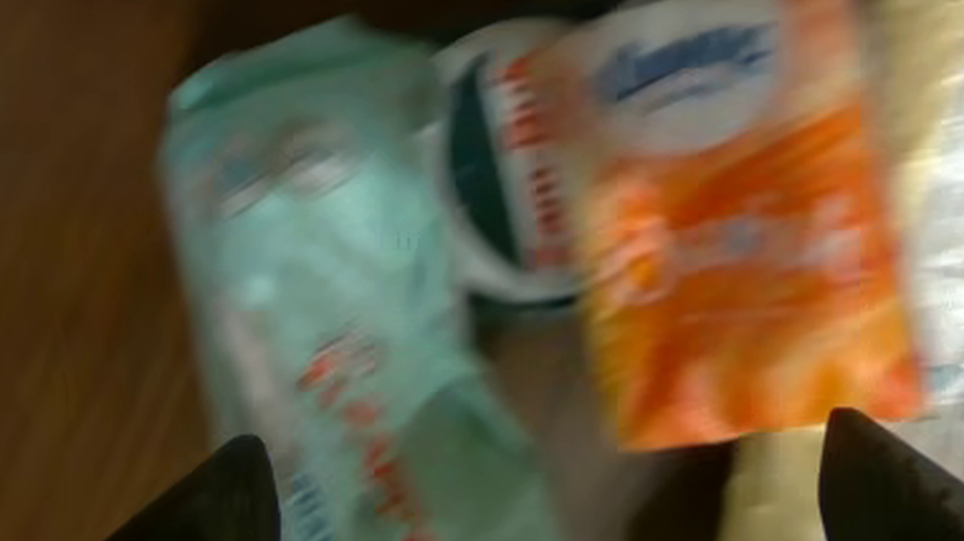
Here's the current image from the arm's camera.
For the crinkled orange-and-white packet at (735, 241) to get to the teal tissue pack at (342, 375), it must be dragged across the image to the left.
The vertical direction in the picture that takes the crinkled orange-and-white packet at (735, 241) to the teal tissue pack at (342, 375) is down.
